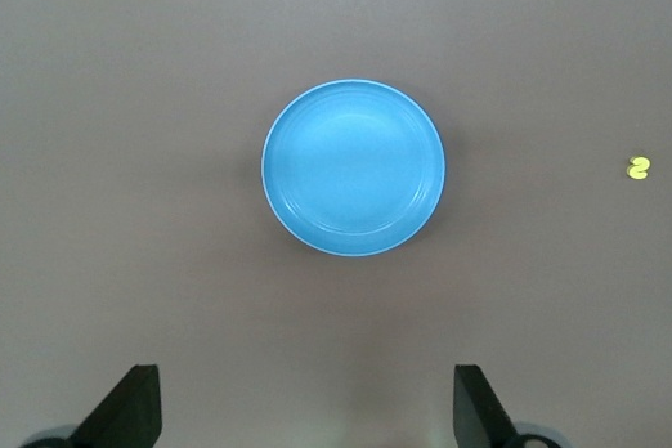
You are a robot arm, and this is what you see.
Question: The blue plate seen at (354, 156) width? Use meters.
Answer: ~0.195 m

